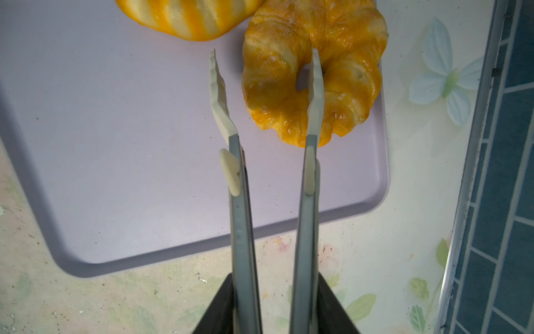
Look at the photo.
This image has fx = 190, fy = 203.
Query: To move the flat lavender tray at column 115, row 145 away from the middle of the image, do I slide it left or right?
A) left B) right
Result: A)
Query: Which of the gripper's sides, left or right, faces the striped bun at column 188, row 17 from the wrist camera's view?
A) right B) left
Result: B)
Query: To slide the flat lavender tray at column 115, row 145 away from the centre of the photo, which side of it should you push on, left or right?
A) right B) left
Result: A)
